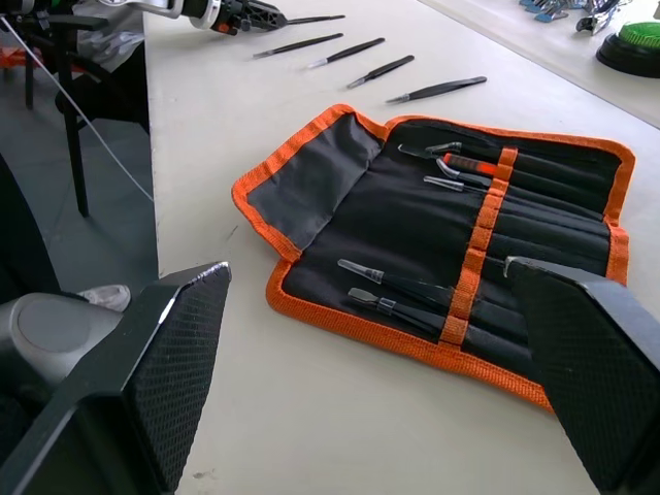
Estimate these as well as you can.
Query: closer one? the spot at pixel 287,399 / the spot at pixel 263,177
Result: The spot at pixel 287,399.
Query: How do the spot at pixel 278,153 and the spot at pixel 374,123 compare, which is closer to the camera?
Result: The spot at pixel 278,153.
Query: Is the spot at pixel 467,365 or the spot at pixel 439,479 the nearer one?
Result: The spot at pixel 439,479.
